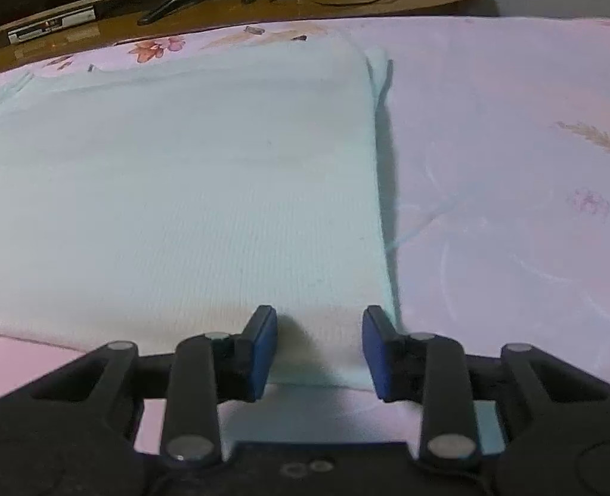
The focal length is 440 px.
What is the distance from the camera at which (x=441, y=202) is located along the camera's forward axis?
215 mm

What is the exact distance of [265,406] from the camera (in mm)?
151

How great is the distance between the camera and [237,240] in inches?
8.27

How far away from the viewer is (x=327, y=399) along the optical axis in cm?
15.2

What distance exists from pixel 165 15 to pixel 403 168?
793 millimetres

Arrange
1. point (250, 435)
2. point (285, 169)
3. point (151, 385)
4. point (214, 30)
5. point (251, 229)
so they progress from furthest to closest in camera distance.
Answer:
point (214, 30)
point (285, 169)
point (251, 229)
point (250, 435)
point (151, 385)

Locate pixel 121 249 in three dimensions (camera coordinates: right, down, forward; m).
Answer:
(-0.094, 0.002, 0.214)

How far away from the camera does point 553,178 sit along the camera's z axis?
0.22m

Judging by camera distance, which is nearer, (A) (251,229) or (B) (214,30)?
(A) (251,229)

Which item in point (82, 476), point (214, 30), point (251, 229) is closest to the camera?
point (82, 476)

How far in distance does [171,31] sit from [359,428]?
2.582 feet

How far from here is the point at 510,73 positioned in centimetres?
31.2

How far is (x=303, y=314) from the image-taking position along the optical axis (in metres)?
0.18

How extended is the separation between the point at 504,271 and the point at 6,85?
55.4 centimetres

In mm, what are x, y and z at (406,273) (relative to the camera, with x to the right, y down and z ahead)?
(44, 11, 187)

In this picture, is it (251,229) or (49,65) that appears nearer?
(251,229)

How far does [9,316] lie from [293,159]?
0.588 feet

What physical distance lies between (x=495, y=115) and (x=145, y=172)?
231 millimetres

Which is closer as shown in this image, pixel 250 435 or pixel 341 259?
pixel 250 435

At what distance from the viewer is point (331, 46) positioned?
1.193 feet

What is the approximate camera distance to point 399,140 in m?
0.26

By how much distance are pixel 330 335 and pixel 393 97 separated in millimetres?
192

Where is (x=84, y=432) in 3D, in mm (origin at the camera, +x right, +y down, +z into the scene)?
(-34, 29, 57)
